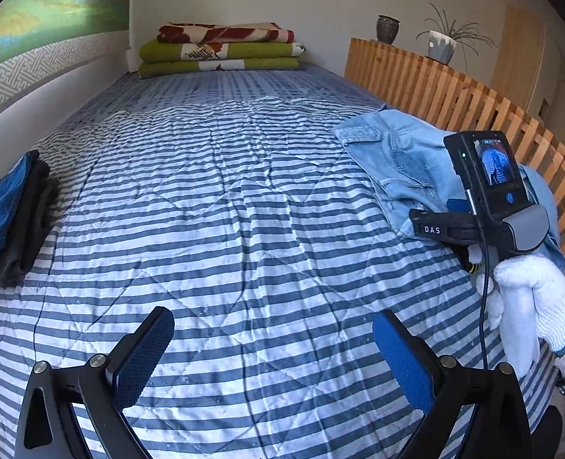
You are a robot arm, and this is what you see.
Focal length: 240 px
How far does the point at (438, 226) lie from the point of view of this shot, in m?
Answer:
0.227
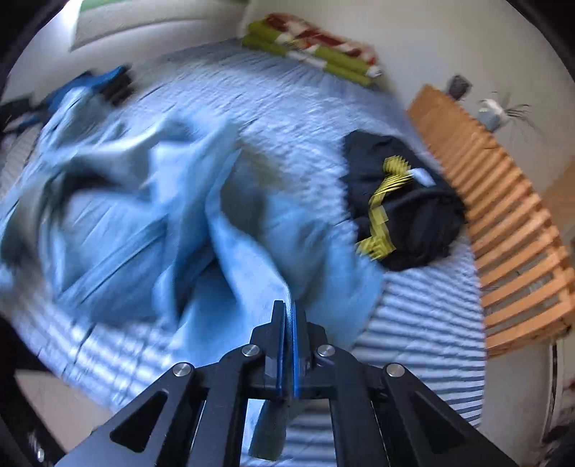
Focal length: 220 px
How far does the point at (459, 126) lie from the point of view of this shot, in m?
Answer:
0.583
